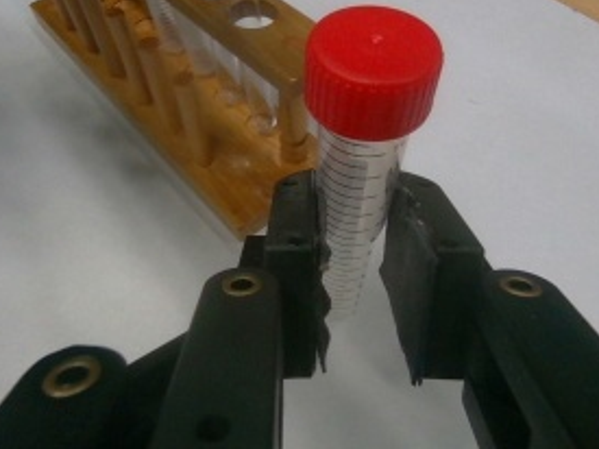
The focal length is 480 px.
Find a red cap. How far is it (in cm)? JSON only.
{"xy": [373, 73], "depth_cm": 5.5}
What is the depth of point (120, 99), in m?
0.28
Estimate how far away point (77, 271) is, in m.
0.23
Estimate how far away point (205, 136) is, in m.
0.23
